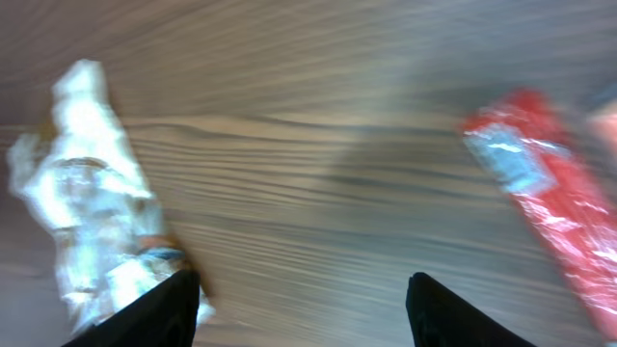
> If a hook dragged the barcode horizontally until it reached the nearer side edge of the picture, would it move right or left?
right
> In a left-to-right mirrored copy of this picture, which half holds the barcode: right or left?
left
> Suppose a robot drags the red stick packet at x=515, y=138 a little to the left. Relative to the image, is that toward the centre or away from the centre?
toward the centre
